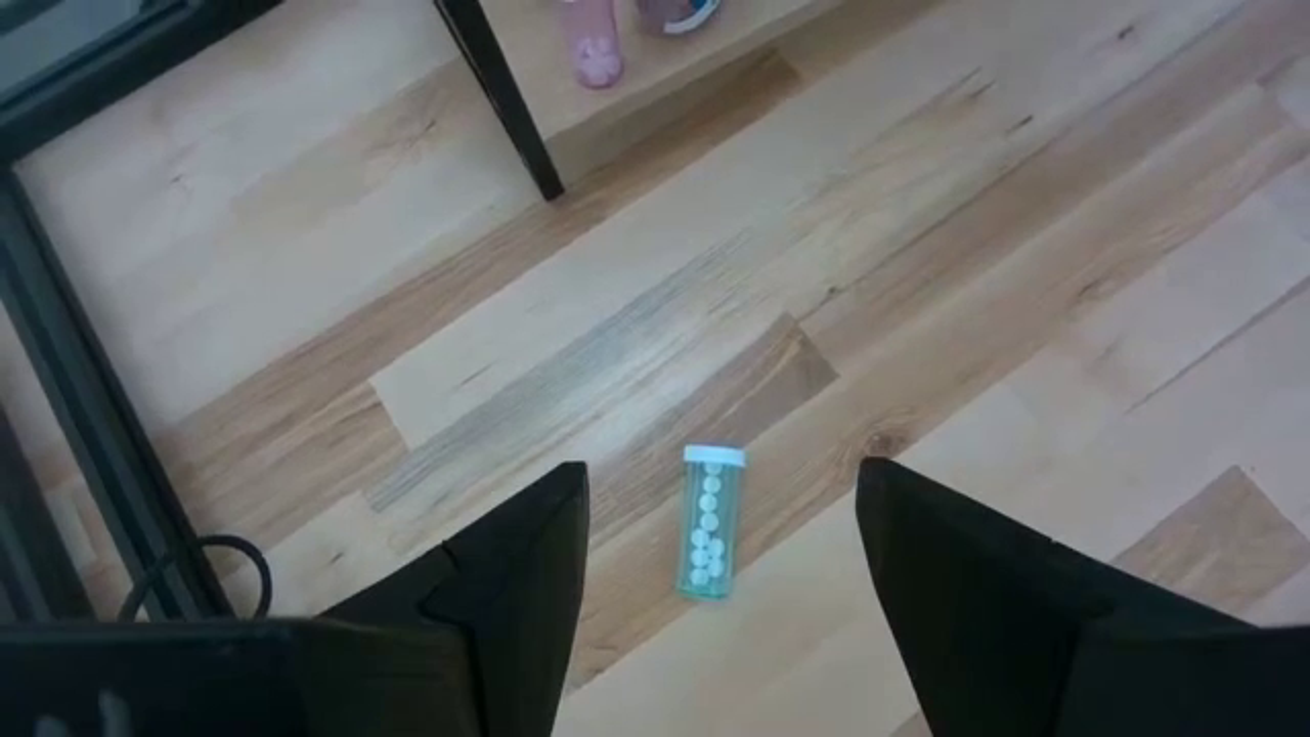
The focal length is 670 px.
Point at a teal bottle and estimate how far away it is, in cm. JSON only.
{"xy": [705, 521], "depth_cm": 28.4}
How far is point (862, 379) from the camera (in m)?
0.309
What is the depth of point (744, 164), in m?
0.339
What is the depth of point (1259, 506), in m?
0.285
